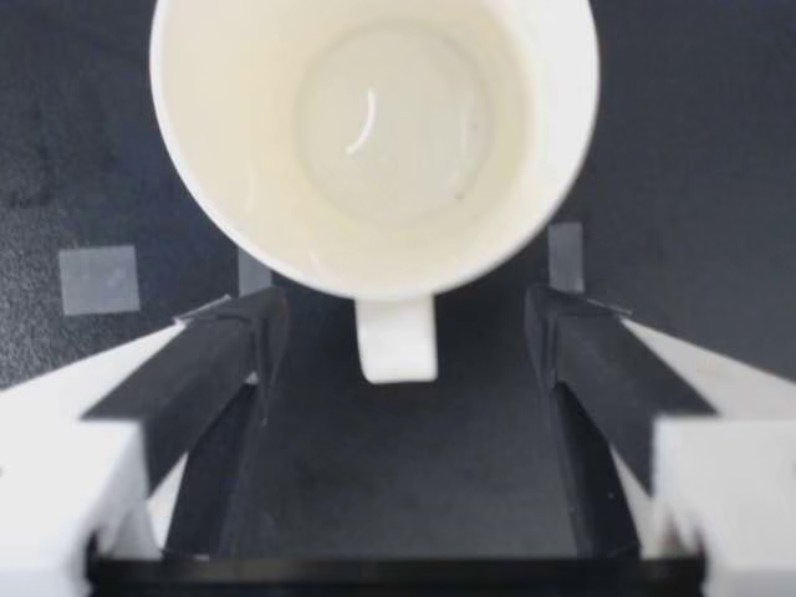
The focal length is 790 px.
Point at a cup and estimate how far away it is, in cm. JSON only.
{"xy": [382, 148], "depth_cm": 22.2}
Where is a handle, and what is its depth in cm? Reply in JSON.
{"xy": [396, 332], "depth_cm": 16.1}
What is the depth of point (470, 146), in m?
0.220
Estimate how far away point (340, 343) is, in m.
0.230
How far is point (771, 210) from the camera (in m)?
0.223
